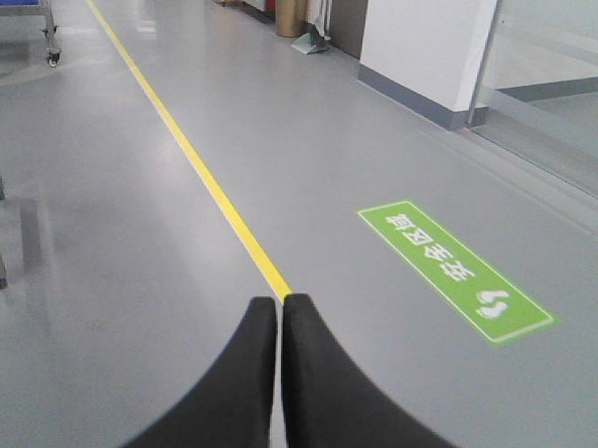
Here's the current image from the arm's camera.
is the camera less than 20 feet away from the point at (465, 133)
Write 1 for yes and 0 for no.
1
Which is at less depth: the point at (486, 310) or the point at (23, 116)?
The point at (486, 310).
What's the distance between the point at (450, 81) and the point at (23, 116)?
7.4 feet.
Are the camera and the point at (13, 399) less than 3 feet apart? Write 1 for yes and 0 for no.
0
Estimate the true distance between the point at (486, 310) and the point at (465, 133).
4.8 feet.
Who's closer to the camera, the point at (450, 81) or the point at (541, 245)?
The point at (541, 245).
